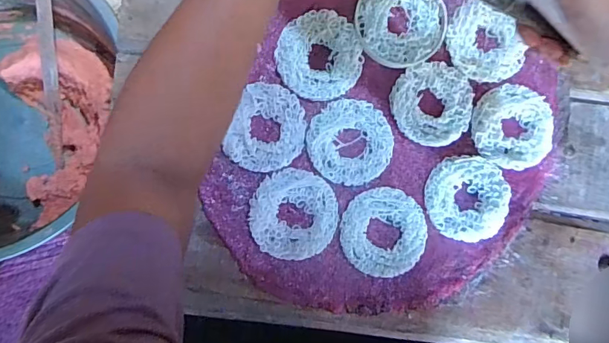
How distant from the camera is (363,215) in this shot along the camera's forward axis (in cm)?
41.8

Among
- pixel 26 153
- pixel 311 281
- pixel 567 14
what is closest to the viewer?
pixel 567 14

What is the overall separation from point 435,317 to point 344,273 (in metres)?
0.097

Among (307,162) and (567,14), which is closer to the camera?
(567,14)

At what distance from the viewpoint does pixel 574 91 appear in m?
0.456

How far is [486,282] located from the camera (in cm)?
43.3

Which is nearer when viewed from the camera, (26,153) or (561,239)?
(561,239)

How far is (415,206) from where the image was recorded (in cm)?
42.6

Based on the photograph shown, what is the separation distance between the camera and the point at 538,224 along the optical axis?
0.443 meters

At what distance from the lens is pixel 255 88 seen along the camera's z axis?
1.373 ft

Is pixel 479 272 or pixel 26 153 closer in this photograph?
pixel 479 272

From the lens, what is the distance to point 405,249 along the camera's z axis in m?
0.423

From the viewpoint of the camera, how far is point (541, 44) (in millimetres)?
321

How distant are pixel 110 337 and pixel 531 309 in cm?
38.3

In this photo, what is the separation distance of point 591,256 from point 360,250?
0.233 meters

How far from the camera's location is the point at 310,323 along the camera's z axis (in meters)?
0.428

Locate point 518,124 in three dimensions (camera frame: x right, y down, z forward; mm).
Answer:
(210, -46, 445)

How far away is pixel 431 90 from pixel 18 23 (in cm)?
67.5

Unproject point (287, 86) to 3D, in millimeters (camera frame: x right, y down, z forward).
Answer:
(-16, -79, 423)

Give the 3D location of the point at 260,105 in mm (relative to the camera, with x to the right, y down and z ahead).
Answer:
(-41, -61, 419)

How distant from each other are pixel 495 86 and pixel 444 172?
0.334ft

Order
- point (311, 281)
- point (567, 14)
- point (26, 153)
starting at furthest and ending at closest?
point (26, 153)
point (311, 281)
point (567, 14)

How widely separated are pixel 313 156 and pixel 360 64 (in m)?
0.098
